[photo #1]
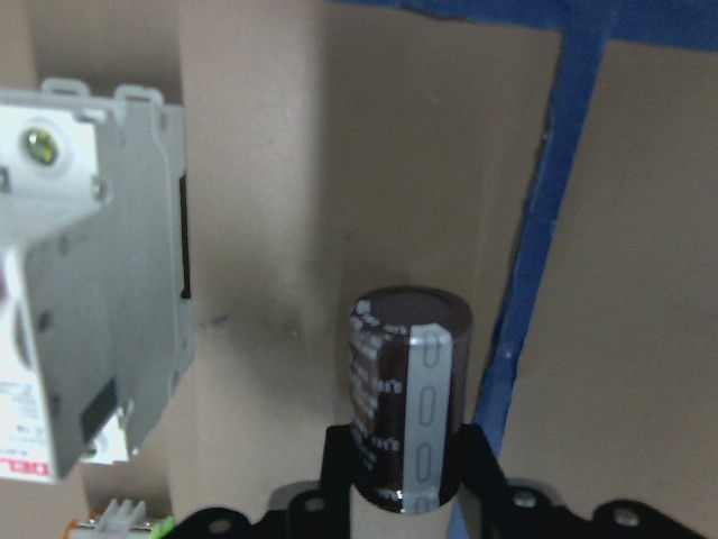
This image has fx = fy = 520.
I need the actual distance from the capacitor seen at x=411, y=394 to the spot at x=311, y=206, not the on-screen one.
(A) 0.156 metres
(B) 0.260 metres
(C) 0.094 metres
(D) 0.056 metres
(D) 0.056 metres
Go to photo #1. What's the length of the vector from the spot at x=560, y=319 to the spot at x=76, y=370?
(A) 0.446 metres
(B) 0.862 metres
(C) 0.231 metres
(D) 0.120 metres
(D) 0.120 metres
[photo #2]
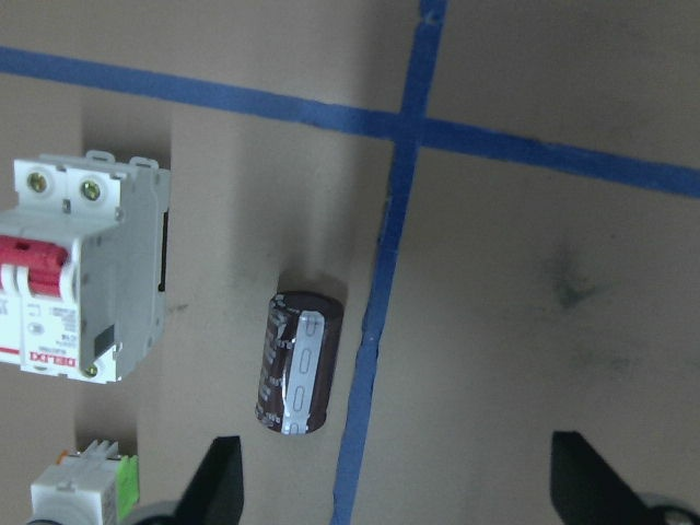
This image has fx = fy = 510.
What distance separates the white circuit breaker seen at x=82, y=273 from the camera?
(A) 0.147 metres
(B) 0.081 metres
(A) 0.147 metres
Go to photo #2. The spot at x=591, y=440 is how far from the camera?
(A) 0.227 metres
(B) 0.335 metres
(A) 0.227 metres
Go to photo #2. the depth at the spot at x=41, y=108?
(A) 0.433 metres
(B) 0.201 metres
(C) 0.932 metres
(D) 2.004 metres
(B) 0.201 metres
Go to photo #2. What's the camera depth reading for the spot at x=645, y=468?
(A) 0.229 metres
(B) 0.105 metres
(A) 0.229 metres
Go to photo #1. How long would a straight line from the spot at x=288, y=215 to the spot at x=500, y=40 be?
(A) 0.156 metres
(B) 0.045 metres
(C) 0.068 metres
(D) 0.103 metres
(C) 0.068 metres
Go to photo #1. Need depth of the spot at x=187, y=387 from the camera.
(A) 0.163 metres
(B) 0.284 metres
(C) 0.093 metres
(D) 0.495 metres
(A) 0.163 metres
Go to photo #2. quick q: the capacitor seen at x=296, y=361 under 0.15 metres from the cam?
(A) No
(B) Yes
(A) No
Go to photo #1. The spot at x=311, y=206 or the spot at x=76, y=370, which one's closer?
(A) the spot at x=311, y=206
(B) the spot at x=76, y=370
(B) the spot at x=76, y=370
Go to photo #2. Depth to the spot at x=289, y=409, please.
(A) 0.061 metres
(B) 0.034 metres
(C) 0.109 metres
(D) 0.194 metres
(D) 0.194 metres
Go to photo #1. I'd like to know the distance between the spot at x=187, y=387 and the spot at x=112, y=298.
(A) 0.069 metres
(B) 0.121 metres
(A) 0.069 metres
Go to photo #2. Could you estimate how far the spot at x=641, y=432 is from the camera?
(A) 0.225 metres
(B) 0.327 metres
(A) 0.225 metres
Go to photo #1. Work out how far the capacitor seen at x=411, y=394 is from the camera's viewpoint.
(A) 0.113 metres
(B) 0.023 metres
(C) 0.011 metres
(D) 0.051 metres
(A) 0.113 metres
